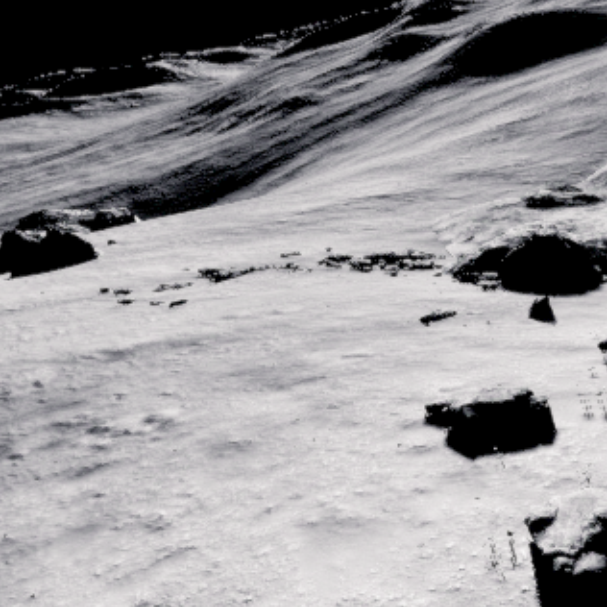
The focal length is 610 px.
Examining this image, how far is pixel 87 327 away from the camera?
23118 millimetres

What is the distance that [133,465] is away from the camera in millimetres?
11457

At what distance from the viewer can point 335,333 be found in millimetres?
16794

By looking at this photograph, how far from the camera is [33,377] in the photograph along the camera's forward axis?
18354 mm

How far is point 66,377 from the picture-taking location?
697 inches

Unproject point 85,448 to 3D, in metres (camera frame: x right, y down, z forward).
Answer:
(-4.19, 2.93, 12.85)

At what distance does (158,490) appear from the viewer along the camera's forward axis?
403 inches

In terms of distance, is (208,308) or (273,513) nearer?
(273,513)

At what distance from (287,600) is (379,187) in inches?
2168

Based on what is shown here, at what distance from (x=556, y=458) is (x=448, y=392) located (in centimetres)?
353

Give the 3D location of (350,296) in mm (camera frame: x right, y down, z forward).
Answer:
(1807, -176, 22056)

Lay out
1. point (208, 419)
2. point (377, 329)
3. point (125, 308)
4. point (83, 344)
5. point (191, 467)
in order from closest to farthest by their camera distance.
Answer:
point (191, 467)
point (208, 419)
point (377, 329)
point (83, 344)
point (125, 308)

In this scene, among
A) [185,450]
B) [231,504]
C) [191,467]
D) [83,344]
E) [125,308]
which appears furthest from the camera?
[125,308]

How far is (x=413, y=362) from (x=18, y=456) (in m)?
8.28

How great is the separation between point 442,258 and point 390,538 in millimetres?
25496

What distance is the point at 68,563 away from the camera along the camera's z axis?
29.5 feet

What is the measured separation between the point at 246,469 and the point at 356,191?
51441mm

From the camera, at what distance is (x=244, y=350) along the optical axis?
16.8 m

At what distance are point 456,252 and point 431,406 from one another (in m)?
23.4

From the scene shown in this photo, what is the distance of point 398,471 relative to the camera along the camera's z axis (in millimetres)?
8328

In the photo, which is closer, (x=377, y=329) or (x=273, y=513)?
(x=273, y=513)

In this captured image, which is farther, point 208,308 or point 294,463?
point 208,308

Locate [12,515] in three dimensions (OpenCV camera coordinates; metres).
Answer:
(-4.76, 3.61, 11.00)
